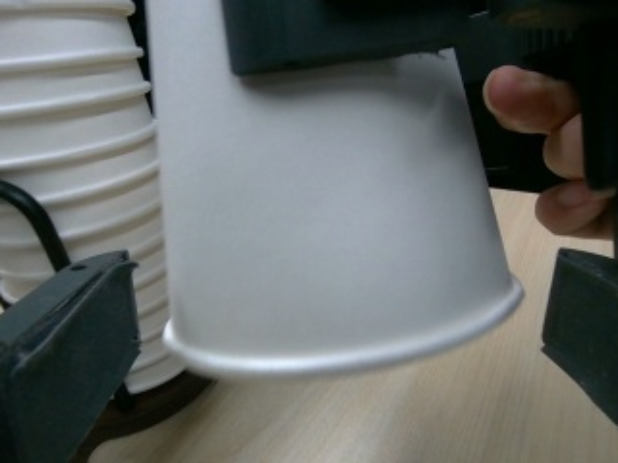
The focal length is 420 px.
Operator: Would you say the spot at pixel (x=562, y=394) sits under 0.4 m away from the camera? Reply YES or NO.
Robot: YES
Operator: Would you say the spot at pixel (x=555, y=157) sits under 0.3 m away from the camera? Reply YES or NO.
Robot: YES
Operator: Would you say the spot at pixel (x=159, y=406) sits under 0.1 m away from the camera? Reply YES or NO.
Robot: NO
